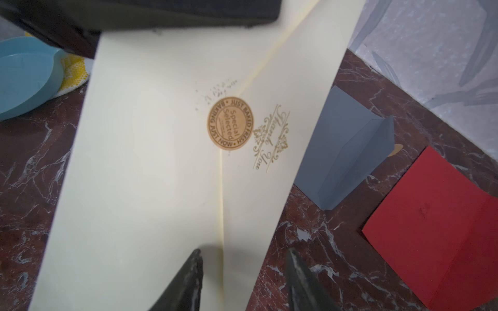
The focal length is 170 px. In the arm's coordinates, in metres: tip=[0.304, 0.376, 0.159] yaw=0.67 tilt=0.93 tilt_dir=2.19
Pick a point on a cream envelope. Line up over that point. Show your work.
Cream envelope: at (159, 196)
Spot straight below the gripper: (244, 256)
Error right in the image ≈ -0.043 m
Error up in the image ≈ 0.024 m
Image right, in the arm's axes = (cos(yaw), sin(yaw)) = (cos(0.67), sin(0.67)) = (0.784, 0.621)
Image up, in the arm's axes = (-sin(yaw), cos(yaw)) = (-0.621, 0.784)
Move = error right · image right + error up · image up = -0.043 · (0.784, 0.621) + 0.024 · (-0.621, 0.784) = (-0.049, -0.008) m
New position = tip + move = (0.304, 0.376) + (-0.049, -0.008) = (0.255, 0.368) m
Distance to move = √((-0.049)² + (-0.008)²) = 0.050 m
Lined up before the move (within 0.02 m)? 0.050 ≥ 0.02, so no
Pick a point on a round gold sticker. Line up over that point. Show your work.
Round gold sticker: at (230, 120)
Spot straight below the gripper: (244, 256)
Error right in the image ≈ -0.010 m
Error up in the image ≈ 0.056 m
Image right, in the arm's axes = (cos(yaw), sin(yaw)) = (cos(0.67), sin(0.67)) = (0.784, 0.621)
Image up, in the arm's axes = (-sin(yaw), cos(yaw)) = (-0.621, 0.784)
Move = error right · image right + error up · image up = -0.010 · (0.784, 0.621) + 0.056 · (-0.621, 0.784) = (-0.043, 0.038) m
New position = tip + move = (0.304, 0.376) + (-0.043, 0.038) = (0.261, 0.414) m
Distance to move = √((-0.043)² + 0.038²) = 0.057 m
Lined up before the move (within 0.02 m)? 0.057 ≥ 0.02, so no
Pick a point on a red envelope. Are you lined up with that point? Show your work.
Red envelope: at (431, 228)
Spot straight below the gripper: (244, 256)
Error right in the image ≈ 0.294 m
Error up in the image ≈ 0.035 m
Image right, in the arm's axes = (cos(yaw), sin(yaw)) = (cos(0.67), sin(0.67)) = (0.784, 0.621)
Image up, in the arm's axes = (-sin(yaw), cos(yaw)) = (-0.621, 0.784)
Move = error right · image right + error up · image up = 0.294 · (0.784, 0.621) + 0.035 · (-0.621, 0.784) = (0.209, 0.210) m
New position = tip + move = (0.304, 0.376) + (0.209, 0.210) = (0.513, 0.586) m
Distance to move = √(0.209² + 0.210²) = 0.296 m
Lined up (within 0.02 m)? 0.296 ≥ 0.02, so no
